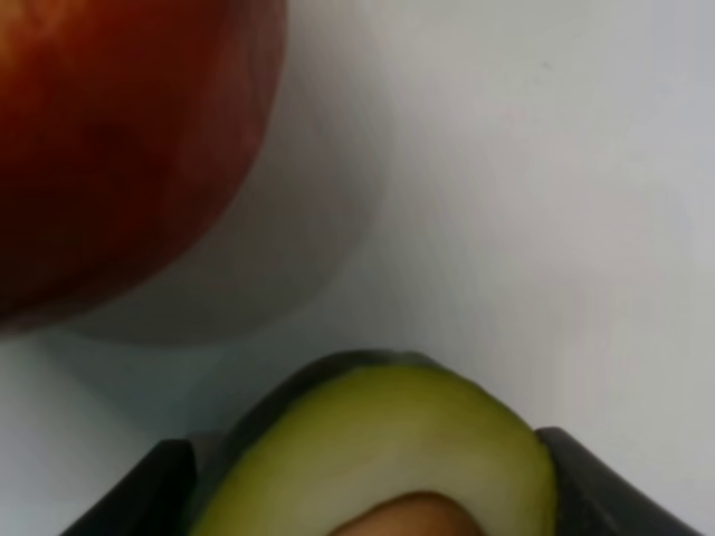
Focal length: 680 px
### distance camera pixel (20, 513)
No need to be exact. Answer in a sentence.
From the lens, pixel (20, 513) is about 14 cm away.

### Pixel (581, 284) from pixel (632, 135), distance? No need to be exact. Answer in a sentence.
A straight line from pixel (581, 284) to pixel (632, 135) would be 3 cm long.

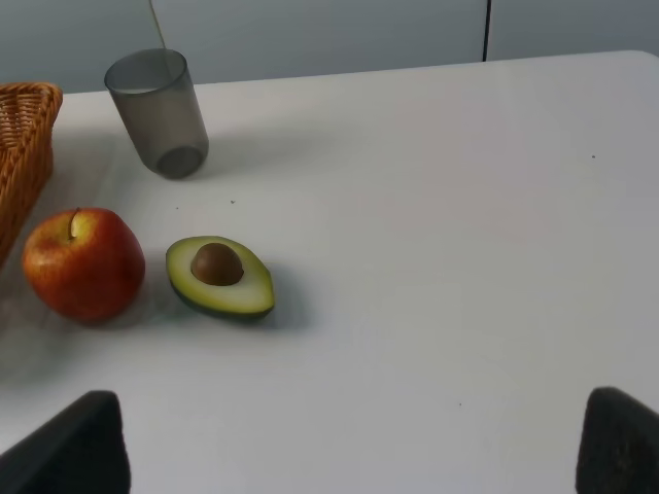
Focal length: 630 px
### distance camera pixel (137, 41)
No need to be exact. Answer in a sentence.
From the lens, pixel (137, 41) is about 75 cm away.

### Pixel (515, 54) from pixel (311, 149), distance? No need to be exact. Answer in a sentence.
A straight line from pixel (515, 54) to pixel (311, 149) would be 30 cm long.

